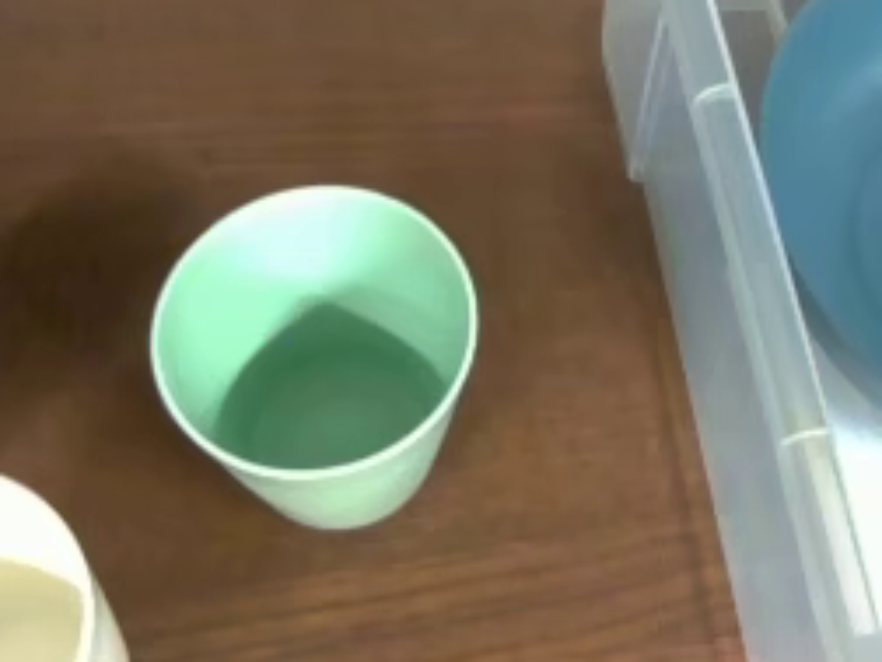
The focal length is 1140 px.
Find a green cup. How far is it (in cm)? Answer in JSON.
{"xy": [316, 302], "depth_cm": 32.8}
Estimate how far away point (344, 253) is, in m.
0.308
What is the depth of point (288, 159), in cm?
39.4
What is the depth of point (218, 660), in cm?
31.7
